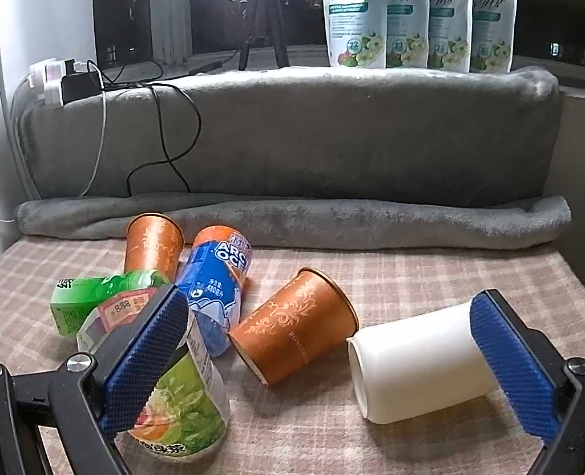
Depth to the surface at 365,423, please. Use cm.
22.8

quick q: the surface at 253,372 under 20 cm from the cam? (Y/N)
N

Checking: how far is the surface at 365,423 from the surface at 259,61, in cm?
115.0

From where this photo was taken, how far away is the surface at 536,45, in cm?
89.1

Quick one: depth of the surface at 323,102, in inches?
15.1

